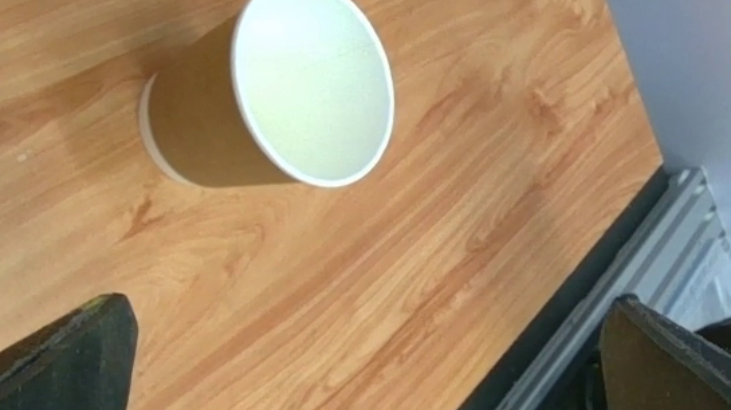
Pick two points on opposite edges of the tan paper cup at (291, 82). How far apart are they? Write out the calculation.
Physical span ≈ 10.8 cm
Edge pixels: (148, 82), (392, 82)
Span in pixels = 392 - 148 = 244 px
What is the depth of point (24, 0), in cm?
37.0
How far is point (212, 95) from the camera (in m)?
0.34
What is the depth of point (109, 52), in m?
0.40
